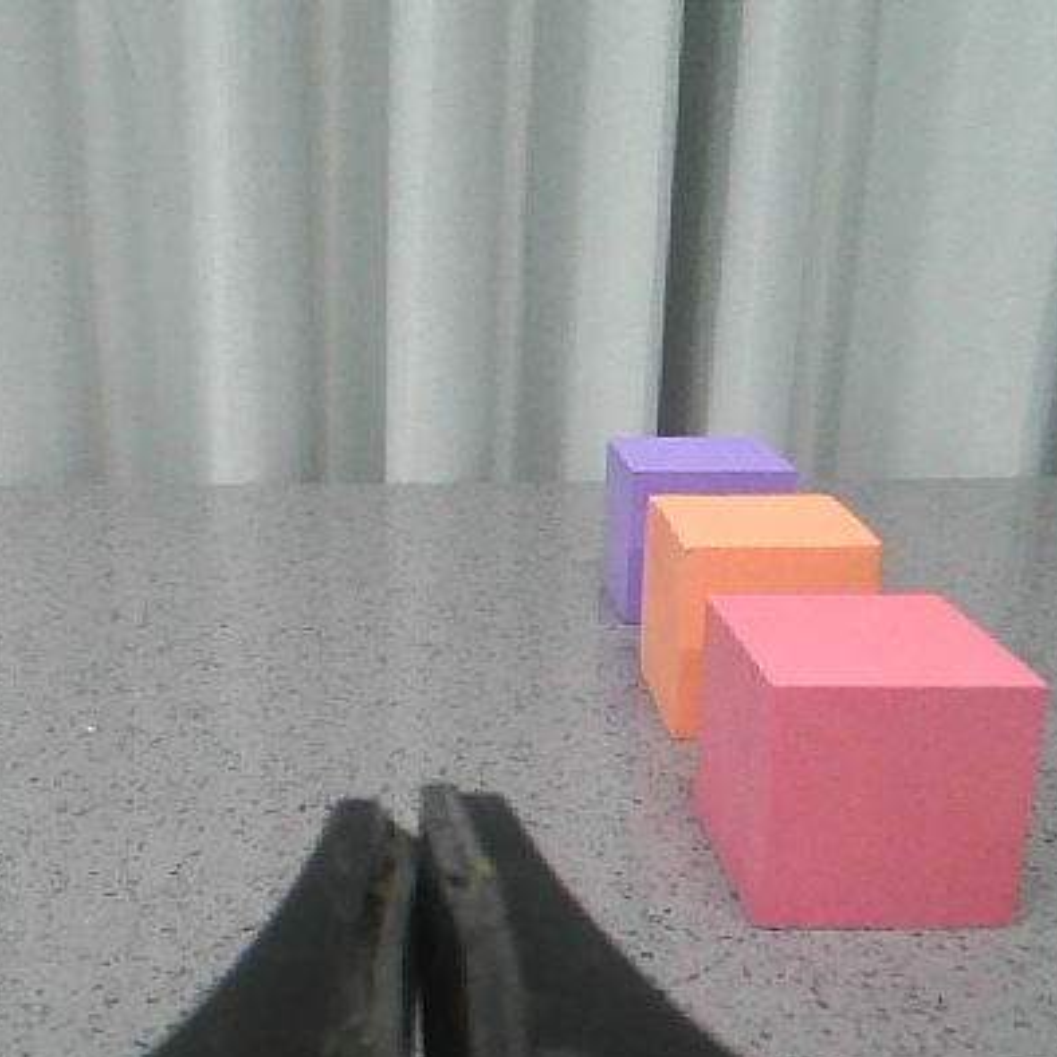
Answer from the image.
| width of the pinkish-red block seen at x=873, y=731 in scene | 78 mm |
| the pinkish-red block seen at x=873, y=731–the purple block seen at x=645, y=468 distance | 210 mm |
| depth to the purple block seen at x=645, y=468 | 481 mm |
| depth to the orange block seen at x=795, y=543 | 380 mm |
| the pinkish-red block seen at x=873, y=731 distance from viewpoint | 285 mm |
